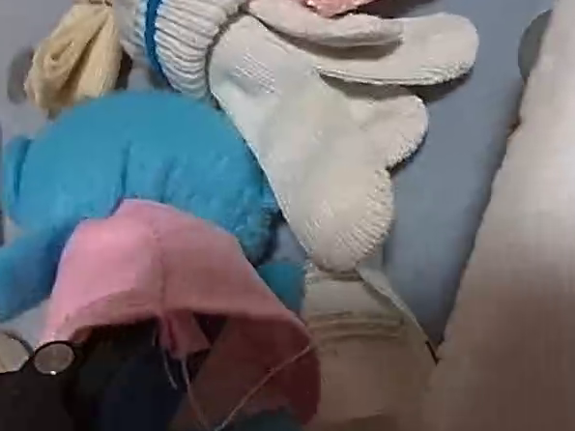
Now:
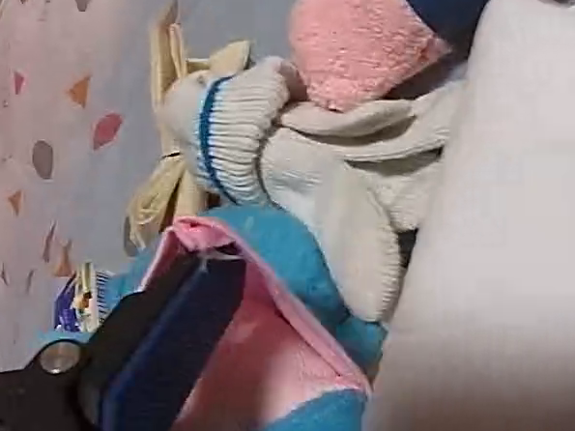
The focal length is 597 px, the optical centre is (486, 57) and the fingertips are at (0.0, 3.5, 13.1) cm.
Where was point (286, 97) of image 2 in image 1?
out of view
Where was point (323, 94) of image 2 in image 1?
out of view
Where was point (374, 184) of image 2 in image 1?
[344, 107]
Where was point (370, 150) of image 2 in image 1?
[344, 66]
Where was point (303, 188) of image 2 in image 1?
[256, 92]
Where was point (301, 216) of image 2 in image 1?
[240, 122]
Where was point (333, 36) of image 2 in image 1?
out of view
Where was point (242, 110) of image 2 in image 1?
out of view
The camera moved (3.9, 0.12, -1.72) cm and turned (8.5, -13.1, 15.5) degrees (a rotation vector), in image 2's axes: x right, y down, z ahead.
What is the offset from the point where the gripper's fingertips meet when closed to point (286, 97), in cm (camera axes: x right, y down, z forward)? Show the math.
Same point in image 1: out of view, so can't triangulate
Depth ≈ 19.0 cm
Right of the camera ≈ -6.6 cm
Down from the camera ≈ 1.3 cm
From the fingertips = (right, down, depth) - fingertips = (-6.6, 1.3, 19.0) - (0.0, 3.5, 13.1) = (-6.6, -2.2, 5.9) cm
If I closed now, would that point be between the fingertips? no
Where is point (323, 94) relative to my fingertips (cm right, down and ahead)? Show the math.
Same point in image 1: out of view, so can't triangulate
Depth ≈ 18.8 cm
Right of the camera ≈ -5.3 cm
Down from the camera ≈ 1.2 cm
From the fingertips = (right, down, depth) - fingertips = (-5.3, 1.2, 18.8) - (0.0, 3.5, 13.1) = (-5.3, -2.3, 5.7) cm
If I closed now, would that point be between the fingertips? no
